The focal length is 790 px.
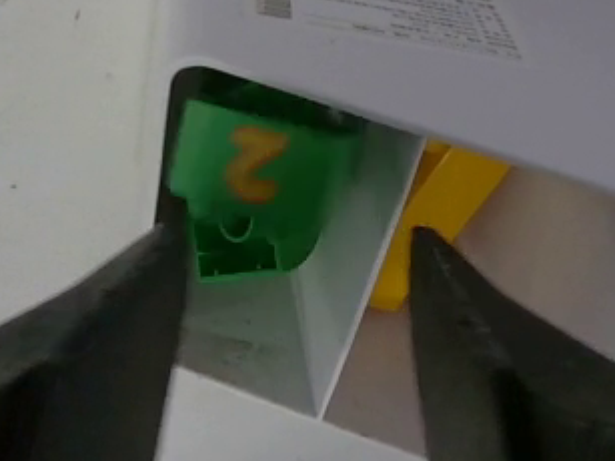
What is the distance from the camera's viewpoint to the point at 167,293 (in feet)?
0.438

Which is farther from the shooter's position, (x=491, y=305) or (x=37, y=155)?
(x=37, y=155)

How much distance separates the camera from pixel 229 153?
16.8 centimetres

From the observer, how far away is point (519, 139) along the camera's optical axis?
149mm

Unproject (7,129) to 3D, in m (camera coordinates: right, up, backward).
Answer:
(-0.091, 0.031, -0.238)

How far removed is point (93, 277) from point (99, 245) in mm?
167

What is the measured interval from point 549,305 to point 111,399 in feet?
0.409

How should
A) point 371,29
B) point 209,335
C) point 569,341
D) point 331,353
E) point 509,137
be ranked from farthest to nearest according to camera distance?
point 209,335 > point 331,353 > point 371,29 > point 509,137 > point 569,341

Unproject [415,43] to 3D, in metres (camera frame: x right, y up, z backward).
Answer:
(0.024, 0.042, -0.172)

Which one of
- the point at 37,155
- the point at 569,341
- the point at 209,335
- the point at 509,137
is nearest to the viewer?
the point at 569,341

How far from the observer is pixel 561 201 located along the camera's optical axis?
188mm

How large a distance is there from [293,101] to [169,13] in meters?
0.035

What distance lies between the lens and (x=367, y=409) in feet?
0.691

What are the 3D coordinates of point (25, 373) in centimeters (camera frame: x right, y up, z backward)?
(-2.8, -1.4, -8.1)

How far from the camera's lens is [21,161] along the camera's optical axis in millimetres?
248

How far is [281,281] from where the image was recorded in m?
0.231

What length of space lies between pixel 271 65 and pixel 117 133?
0.108m

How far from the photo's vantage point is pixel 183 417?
358 mm

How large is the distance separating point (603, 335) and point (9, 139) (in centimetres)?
17.8

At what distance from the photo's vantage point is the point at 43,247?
274 mm

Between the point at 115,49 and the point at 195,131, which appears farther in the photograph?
the point at 115,49

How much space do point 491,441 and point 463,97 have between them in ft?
0.317
